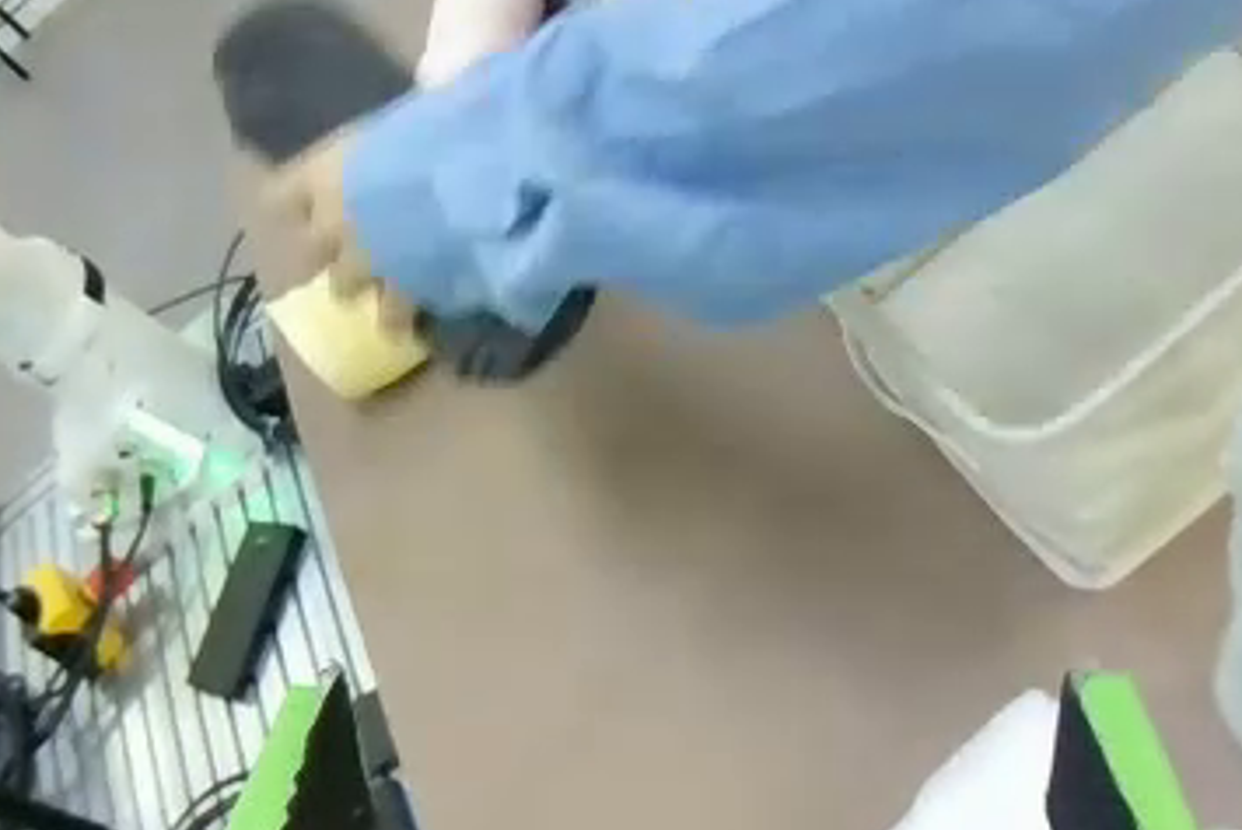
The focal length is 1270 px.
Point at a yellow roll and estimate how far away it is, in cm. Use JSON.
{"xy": [341, 341], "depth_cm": 77.7}
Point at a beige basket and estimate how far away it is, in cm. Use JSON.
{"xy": [1047, 323], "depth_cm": 62.5}
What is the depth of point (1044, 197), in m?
0.667
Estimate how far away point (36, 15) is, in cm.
426.9
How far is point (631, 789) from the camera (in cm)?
59.7
